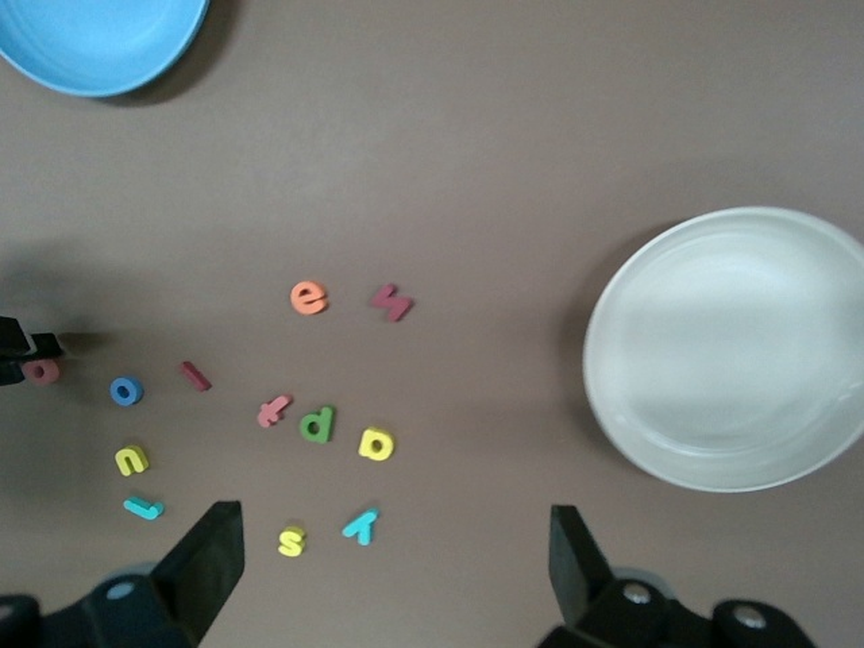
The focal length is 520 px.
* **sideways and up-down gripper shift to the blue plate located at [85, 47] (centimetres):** 25.3 to the left / 24.3 up
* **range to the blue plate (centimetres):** 39.4
